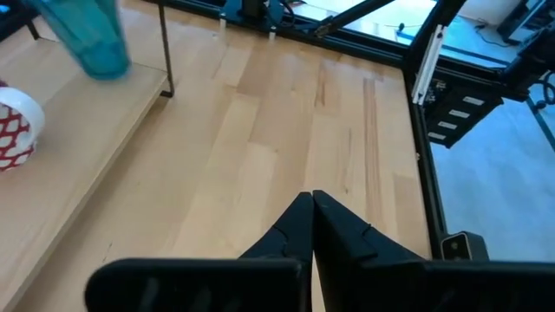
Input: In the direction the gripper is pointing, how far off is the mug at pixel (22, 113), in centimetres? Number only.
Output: 14.6
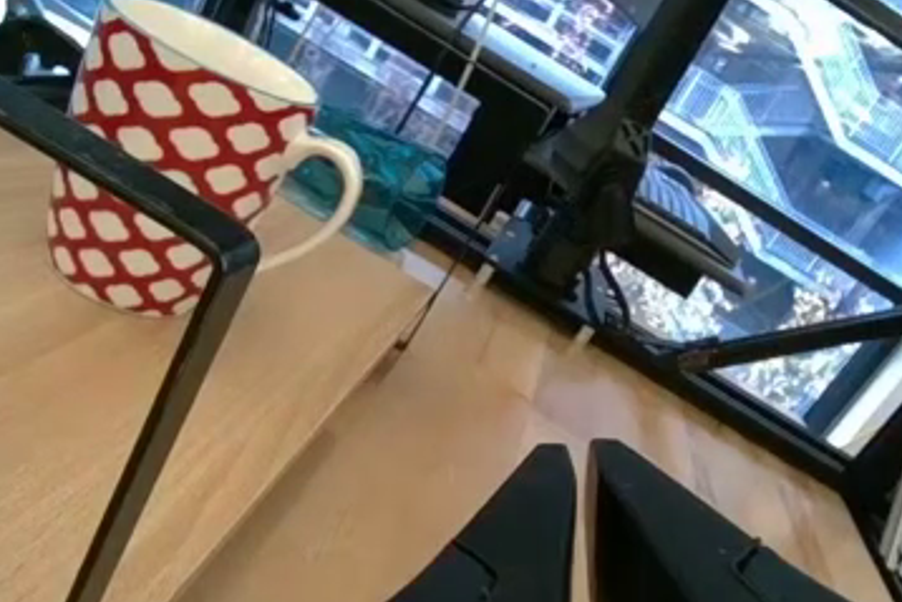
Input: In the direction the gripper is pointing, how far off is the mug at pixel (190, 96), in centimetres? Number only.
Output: 18.2
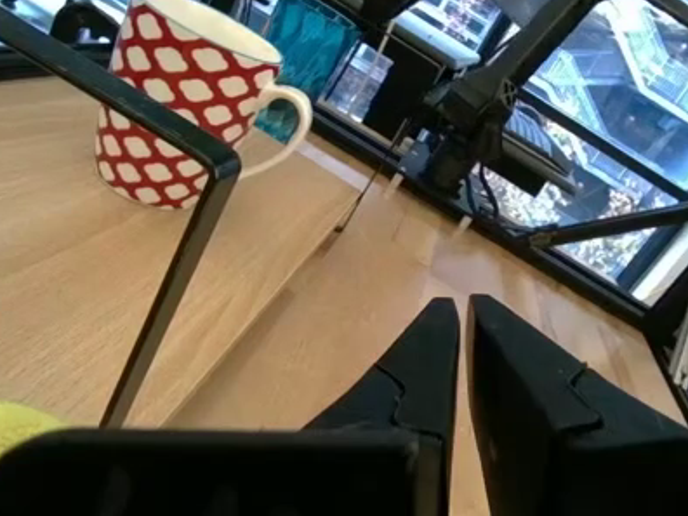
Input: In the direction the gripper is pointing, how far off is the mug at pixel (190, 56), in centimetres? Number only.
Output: 18.1
